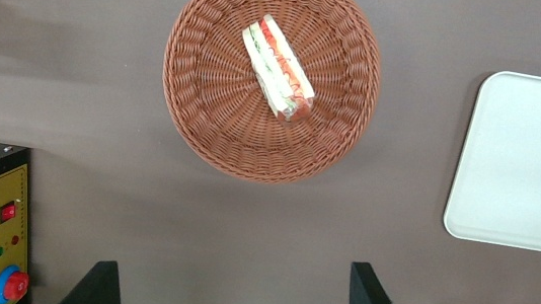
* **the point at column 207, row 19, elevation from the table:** 3.3 centimetres
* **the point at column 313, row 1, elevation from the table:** 3.1 centimetres
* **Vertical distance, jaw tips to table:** 44.6 centimetres
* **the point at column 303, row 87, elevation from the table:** 12.0 centimetres
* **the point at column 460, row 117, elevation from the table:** 0.0 centimetres
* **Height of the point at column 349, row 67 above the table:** 2.0 centimetres
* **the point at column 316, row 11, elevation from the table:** 1.8 centimetres
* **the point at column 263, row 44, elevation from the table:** 6.8 centimetres
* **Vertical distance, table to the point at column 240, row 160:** 3.9 centimetres
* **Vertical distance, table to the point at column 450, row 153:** 0.0 centimetres
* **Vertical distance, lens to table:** 59.3 centimetres
